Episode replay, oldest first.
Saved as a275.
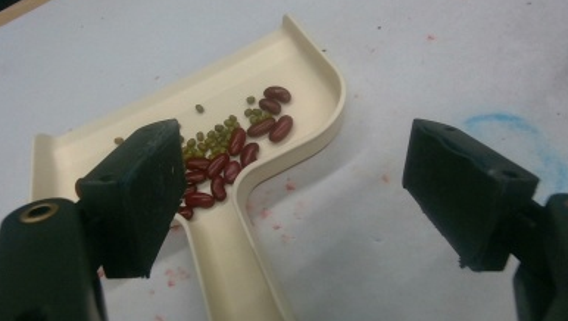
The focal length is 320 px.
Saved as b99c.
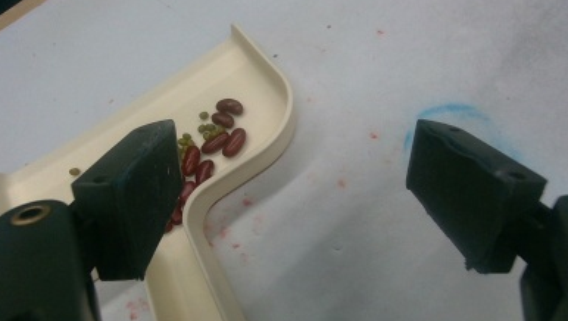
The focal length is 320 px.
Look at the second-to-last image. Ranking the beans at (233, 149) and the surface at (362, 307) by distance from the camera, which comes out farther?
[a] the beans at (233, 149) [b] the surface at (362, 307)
[a] the beans at (233, 149)
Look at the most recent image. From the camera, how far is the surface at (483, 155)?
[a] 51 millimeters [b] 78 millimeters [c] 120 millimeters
[b] 78 millimeters
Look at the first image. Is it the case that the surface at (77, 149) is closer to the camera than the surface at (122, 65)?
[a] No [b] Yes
[b] Yes
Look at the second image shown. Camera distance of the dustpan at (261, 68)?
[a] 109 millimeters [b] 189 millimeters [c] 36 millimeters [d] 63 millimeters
[b] 189 millimeters
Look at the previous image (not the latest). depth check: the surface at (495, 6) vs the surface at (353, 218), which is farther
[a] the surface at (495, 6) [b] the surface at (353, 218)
[a] the surface at (495, 6)
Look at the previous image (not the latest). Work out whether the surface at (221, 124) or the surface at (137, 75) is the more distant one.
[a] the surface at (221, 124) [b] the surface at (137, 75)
[b] the surface at (137, 75)
